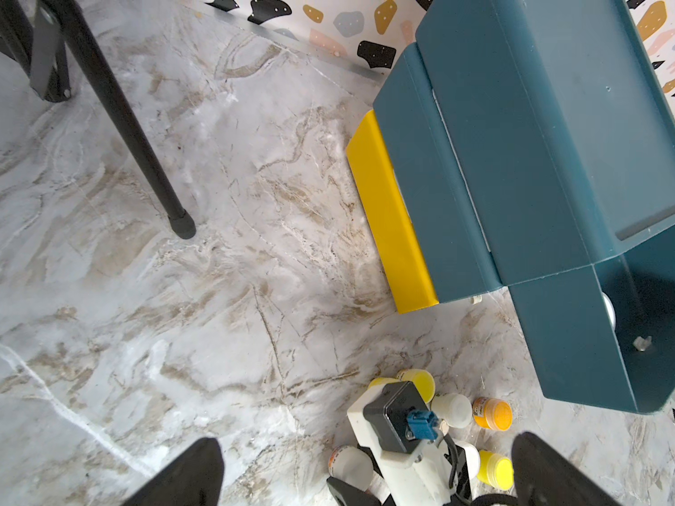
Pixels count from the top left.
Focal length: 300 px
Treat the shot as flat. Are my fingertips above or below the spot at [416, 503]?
above
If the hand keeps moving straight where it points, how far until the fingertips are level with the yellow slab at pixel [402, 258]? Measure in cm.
23.4
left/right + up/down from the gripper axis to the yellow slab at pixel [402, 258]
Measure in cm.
3.9 right, then 3.7 down
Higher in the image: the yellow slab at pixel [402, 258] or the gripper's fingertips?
the yellow slab at pixel [402, 258]
